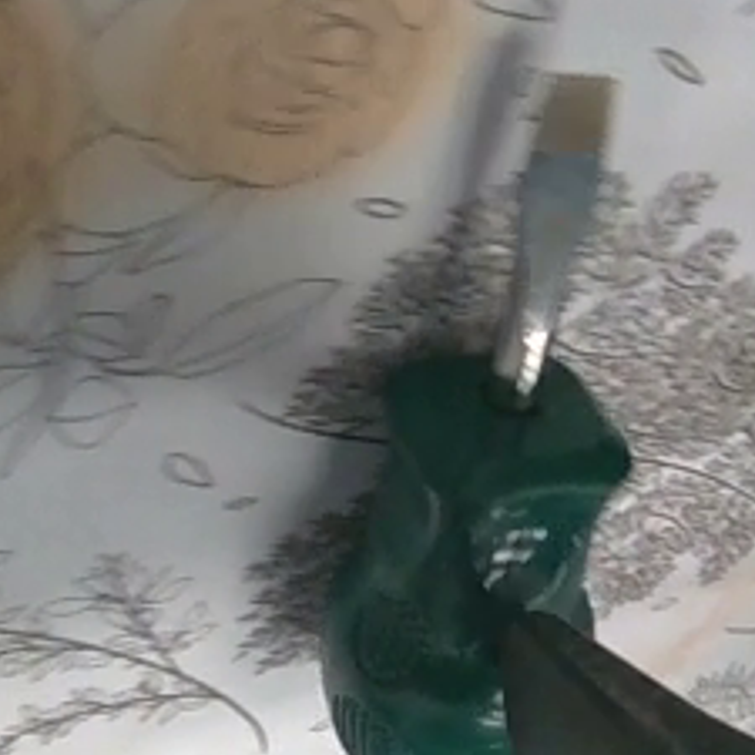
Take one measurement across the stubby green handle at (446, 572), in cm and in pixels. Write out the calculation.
True size: about 2.8 cm
Edge pixels: (360, 550), (587, 610)
Size in pixels = sqrt((587 - 360)^2 + (610 - 550)^2) = 235 px
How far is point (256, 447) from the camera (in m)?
0.154
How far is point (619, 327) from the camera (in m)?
0.170
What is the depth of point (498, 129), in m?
0.135
